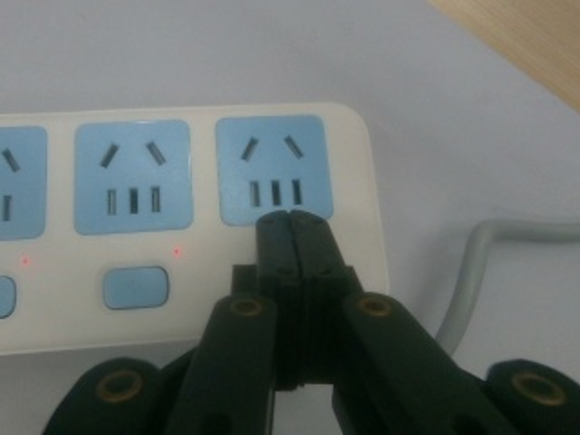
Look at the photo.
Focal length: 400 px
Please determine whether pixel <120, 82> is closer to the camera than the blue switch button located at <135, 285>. no
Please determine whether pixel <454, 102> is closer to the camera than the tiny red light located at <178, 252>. no
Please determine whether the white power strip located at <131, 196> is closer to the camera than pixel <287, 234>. no
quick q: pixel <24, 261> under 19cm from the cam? yes
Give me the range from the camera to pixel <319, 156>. Looks like 5in.
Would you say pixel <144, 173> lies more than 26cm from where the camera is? no
